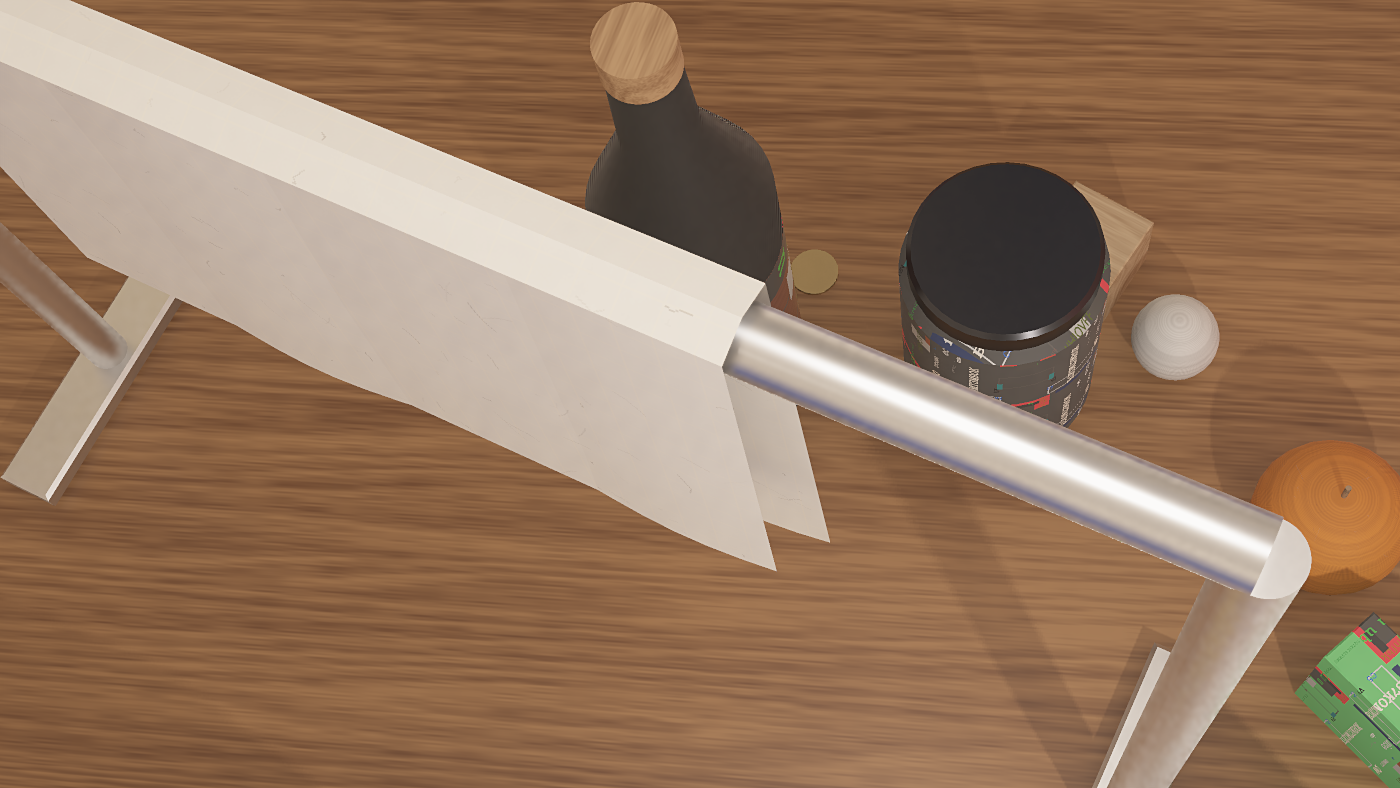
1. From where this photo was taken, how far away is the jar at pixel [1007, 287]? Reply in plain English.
Depth: 75.6 cm.
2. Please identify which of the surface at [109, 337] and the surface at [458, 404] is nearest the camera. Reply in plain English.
The surface at [458, 404] is closest.
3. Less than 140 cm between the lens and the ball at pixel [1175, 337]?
Yes
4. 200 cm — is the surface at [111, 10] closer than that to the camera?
Yes
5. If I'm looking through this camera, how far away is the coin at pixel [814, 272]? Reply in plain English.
92.0 cm, roughly.
